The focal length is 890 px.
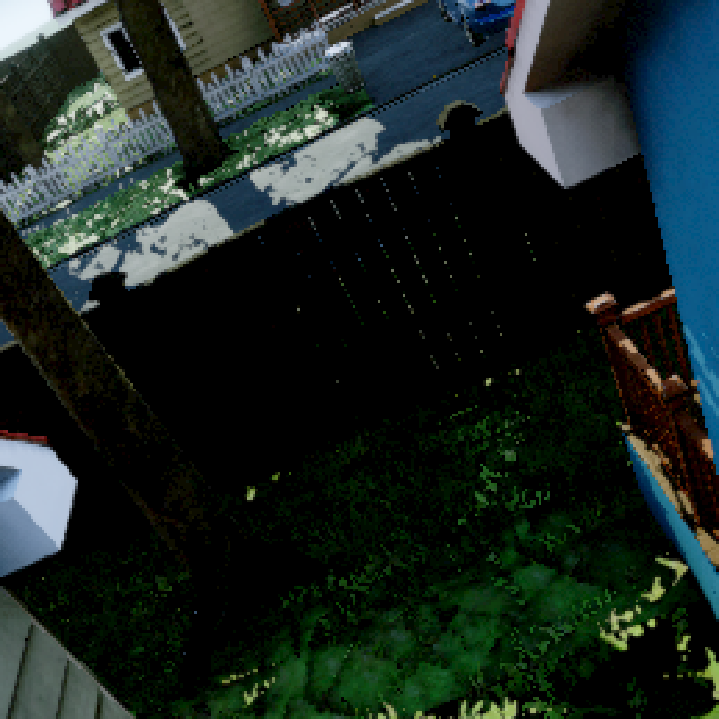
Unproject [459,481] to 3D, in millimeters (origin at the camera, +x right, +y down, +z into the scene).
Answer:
(917, 1142, 7854)

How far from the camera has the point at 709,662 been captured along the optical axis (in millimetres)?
5604

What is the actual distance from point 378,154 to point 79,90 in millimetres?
26136

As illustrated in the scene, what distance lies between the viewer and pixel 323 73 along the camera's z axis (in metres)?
23.4

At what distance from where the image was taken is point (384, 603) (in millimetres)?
6880

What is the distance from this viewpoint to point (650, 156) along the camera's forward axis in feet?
10.7

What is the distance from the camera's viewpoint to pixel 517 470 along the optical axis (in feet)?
25.2

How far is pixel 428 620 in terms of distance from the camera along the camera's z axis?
6600mm

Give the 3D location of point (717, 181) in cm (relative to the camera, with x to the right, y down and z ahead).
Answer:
(108, -51, 271)

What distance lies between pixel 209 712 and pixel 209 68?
2418 centimetres

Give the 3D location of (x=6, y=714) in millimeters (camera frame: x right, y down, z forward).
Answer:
(-1297, 1329, 3189)

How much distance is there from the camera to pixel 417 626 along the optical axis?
6.60 metres

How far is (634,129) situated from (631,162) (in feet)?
17.1

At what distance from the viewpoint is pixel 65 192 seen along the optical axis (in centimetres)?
2389

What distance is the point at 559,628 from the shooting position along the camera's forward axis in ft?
19.4
